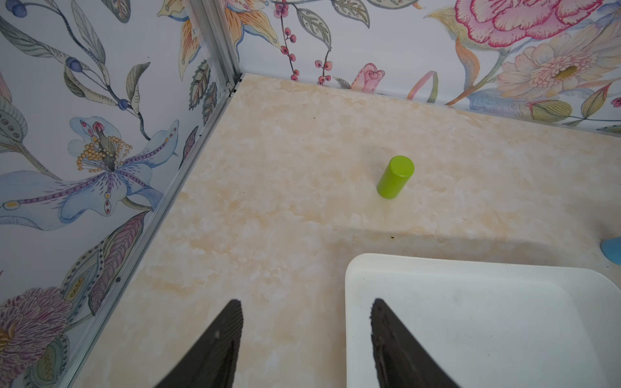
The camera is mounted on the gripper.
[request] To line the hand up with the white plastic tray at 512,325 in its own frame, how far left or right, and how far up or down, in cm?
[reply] 22.2 cm to the right, 14.2 cm down
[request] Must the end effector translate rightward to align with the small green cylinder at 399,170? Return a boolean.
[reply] true
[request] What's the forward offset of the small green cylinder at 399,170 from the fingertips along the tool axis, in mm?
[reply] 177 mm
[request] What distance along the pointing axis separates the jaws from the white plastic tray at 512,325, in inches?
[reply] 3.3 in
